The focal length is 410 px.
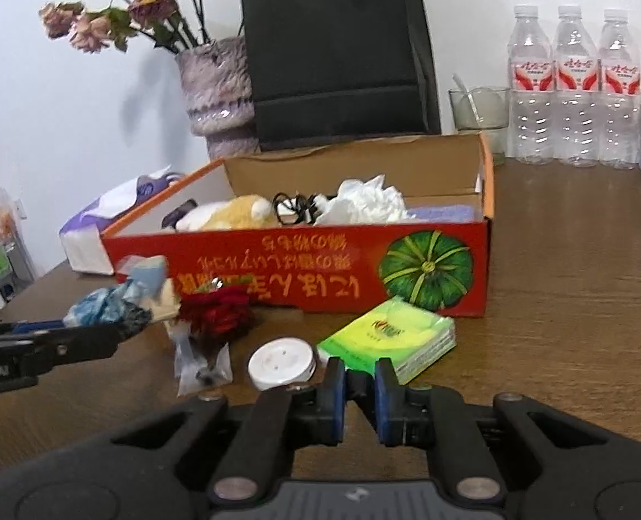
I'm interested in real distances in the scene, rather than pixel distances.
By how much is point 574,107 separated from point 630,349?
0.389 metres

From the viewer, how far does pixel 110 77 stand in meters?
0.833

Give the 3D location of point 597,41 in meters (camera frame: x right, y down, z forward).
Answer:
(0.368, -0.306, 0.409)

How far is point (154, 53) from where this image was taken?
2.467 feet

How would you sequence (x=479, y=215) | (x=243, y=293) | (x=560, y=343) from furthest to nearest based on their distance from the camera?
1. (x=479, y=215)
2. (x=243, y=293)
3. (x=560, y=343)

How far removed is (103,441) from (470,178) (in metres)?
0.433

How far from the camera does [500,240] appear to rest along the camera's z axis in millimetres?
342

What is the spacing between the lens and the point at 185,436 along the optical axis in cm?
7.1

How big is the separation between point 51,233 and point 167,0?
1.190 m

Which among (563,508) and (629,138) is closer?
(563,508)

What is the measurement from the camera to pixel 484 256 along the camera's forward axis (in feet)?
0.750

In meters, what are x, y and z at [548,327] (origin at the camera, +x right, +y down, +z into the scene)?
(0.143, 0.042, 0.230)

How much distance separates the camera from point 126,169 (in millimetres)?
955

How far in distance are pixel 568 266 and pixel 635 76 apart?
1.097 ft

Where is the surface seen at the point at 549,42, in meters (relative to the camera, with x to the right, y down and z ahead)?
(0.292, -0.291, 0.426)

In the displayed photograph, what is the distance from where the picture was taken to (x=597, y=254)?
0.287 meters

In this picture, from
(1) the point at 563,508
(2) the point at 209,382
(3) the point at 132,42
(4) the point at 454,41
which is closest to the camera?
(1) the point at 563,508

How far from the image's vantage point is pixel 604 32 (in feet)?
1.289

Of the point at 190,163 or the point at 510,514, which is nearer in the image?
the point at 510,514

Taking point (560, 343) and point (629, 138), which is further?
point (629, 138)

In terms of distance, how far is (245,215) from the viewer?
0.359 m

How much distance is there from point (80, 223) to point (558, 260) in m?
0.500

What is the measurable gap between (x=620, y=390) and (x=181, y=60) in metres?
0.687
